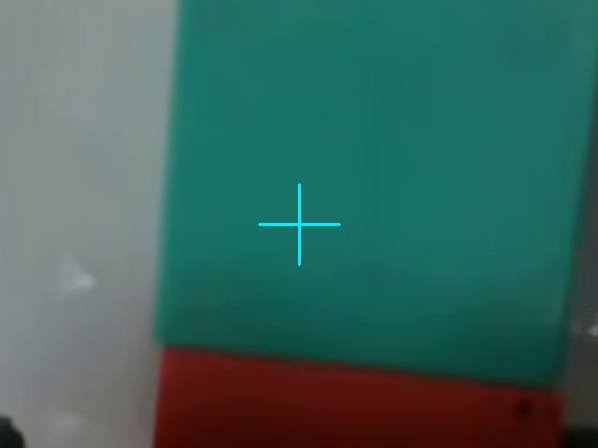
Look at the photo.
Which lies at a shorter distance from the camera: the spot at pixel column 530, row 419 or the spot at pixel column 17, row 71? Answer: The spot at pixel column 530, row 419
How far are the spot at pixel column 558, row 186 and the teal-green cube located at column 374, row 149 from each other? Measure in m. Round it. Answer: 0.02 m
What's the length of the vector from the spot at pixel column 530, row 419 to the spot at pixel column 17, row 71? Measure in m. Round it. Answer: 0.08 m
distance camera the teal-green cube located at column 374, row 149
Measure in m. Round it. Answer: 0.10 m
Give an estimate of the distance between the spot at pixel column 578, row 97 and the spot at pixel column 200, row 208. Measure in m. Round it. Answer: 0.04 m
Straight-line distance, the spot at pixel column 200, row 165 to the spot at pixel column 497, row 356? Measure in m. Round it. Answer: 0.04 m
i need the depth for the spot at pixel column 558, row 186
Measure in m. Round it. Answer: 0.10 m
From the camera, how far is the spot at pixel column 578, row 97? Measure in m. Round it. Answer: 0.10 m
